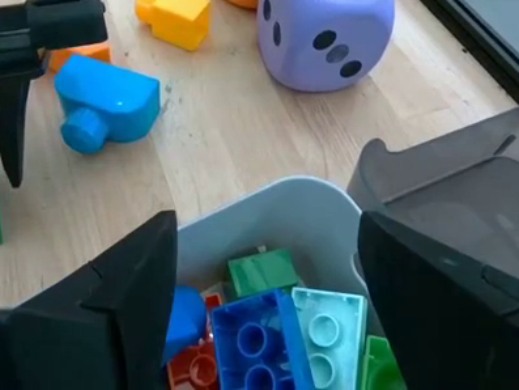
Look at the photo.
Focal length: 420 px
- Suppose the camera faces due south. Is the pale mint brick near [332, 317] on the east or west side of the blue block near [107, 100]?
- West.
- Reading the picture like a line of English text, which of the pale mint brick near [332, 317] or the yellow block near [174, 13] would you reach first?
- The yellow block.
- If x were measured rightward from the left edge, which of the blue block near [107, 100] and the image centre would have the higher x, the centre or the object?
- The centre.
- Suppose someone insists the pale mint brick near [332, 317] is not closer to the camera than the blue block near [107, 100]. Are they right or wrong?
- Wrong.
